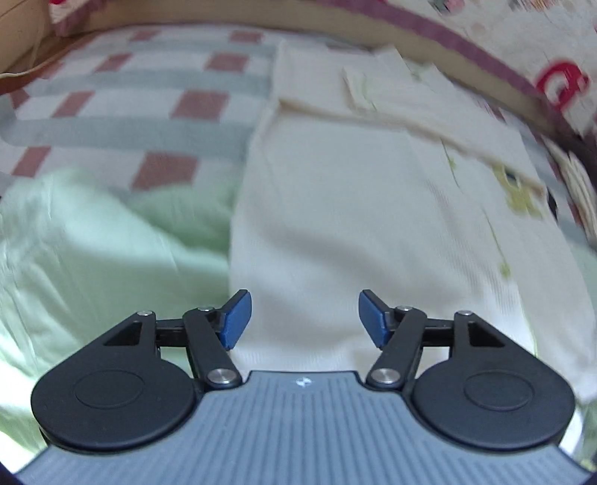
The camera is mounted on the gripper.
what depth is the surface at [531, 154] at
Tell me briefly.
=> Maybe 0.484 metres.
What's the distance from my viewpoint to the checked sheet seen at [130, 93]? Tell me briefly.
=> The checked sheet seen at [130, 93] sits about 0.325 metres away.
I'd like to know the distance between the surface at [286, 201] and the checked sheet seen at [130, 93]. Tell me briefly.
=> Roughly 0.313 metres.
